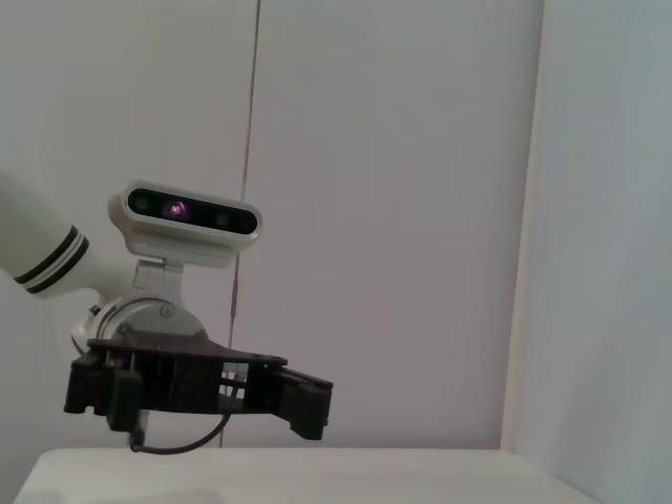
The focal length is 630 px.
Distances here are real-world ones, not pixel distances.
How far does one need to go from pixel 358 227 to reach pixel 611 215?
28.4 cm

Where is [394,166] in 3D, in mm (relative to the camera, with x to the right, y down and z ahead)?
(63, -108, 783)

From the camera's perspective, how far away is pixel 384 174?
2.557 ft

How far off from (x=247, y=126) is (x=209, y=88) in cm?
5.7

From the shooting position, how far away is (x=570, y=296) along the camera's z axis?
0.750 meters

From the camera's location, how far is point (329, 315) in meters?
0.765

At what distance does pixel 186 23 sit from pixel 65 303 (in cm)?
33.1

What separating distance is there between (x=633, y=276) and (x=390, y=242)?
274mm

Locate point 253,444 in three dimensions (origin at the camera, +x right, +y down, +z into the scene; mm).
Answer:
(-104, 221, 739)

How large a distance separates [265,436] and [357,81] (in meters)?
0.435

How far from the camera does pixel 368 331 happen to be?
0.783 meters

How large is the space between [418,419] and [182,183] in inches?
16.25

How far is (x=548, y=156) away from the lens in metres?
0.814

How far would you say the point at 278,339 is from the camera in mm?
745

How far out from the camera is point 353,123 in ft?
2.508

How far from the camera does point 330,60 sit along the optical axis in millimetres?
756

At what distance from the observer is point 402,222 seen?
0.791 m

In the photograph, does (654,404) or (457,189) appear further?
(457,189)

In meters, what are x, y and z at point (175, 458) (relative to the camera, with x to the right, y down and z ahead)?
(-0.176, 0.216, 0.675)

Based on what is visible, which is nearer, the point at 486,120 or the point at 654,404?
the point at 654,404
